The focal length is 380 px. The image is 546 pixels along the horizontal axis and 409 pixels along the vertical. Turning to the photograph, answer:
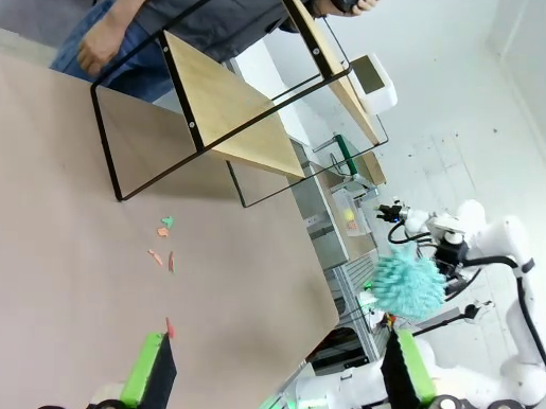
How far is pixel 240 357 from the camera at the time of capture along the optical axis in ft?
2.042

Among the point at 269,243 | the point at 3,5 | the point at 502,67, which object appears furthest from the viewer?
the point at 502,67

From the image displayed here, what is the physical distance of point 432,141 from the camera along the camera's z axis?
11.165 ft

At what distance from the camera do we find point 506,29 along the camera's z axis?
260.9cm

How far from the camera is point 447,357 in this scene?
10.680 feet

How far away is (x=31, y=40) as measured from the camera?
1.304 metres

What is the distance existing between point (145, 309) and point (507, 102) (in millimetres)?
3672

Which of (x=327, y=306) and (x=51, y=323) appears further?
(x=327, y=306)

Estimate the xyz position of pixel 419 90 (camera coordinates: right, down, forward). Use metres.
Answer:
(1.419, -1.115, 3.447)

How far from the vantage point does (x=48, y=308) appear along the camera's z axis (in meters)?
0.348

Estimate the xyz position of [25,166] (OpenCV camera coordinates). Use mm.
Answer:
(-292, -49, 390)

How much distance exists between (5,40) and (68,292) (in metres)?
1.379

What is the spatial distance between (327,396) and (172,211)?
68.3 centimetres

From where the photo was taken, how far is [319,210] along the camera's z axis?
226.0 cm

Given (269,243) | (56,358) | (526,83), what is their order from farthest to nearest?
(526,83) > (269,243) > (56,358)

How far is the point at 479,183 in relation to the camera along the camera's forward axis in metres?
3.198

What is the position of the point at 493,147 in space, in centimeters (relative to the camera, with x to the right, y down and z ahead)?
(203.8, -54.9, 313.5)

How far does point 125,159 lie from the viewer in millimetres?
571

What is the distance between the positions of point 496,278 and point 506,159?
108.8cm

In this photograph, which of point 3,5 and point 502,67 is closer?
point 3,5

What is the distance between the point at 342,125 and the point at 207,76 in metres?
2.898

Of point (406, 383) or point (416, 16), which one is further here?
point (416, 16)

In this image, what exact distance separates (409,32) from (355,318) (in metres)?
2.245
